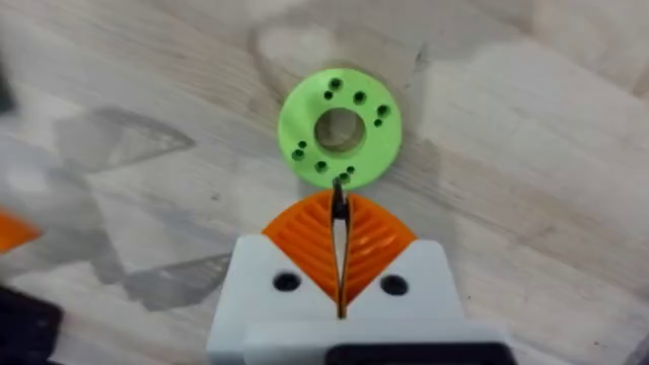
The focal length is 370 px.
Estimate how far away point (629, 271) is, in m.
0.324
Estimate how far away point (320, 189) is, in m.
0.301
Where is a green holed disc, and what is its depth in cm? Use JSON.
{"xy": [339, 87], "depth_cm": 25.9}
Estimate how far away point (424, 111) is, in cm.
27.7
